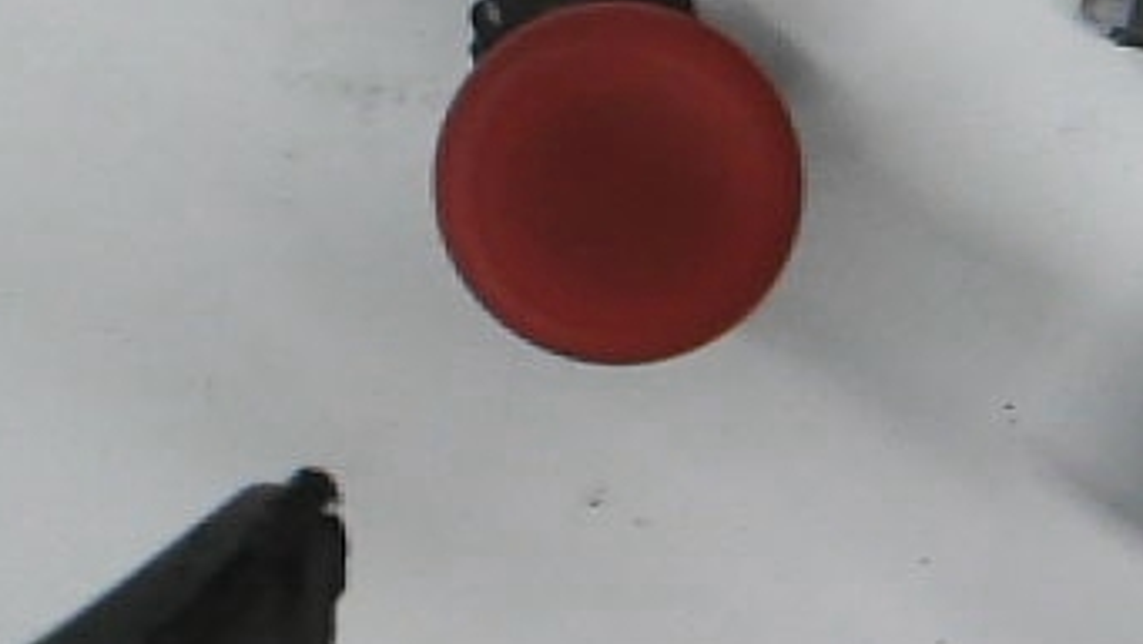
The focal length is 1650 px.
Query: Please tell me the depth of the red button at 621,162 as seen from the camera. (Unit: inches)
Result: 6.7 in from the camera.
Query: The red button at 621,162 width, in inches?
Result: 1.5 in or so.
